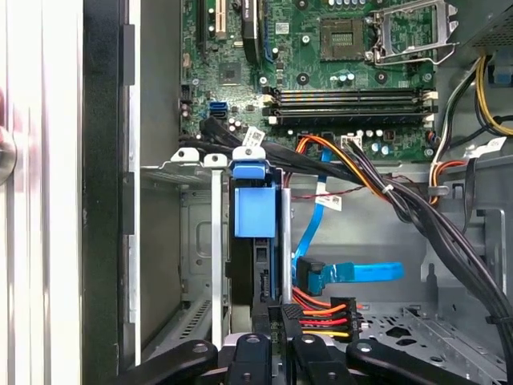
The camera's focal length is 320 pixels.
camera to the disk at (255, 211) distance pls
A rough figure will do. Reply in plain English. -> The distance from the camera to the disk at (255, 211) is 0.17 meters.
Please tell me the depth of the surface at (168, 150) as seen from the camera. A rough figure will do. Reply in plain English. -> In this image, the depth of the surface at (168, 150) is roughly 0.27 meters.
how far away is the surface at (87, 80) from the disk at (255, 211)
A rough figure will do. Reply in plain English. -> In the real scene, the disk at (255, 211) and the surface at (87, 80) are separated by 0.11 meters, point to point.
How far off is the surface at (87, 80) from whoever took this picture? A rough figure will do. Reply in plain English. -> The range from the camera to the surface at (87, 80) is 0.16 meters.
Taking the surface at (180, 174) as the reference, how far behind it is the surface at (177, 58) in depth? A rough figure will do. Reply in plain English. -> Along the optical axis, the surface at (177, 58) is offset behind the surface at (180, 174) by 0.10 meters.
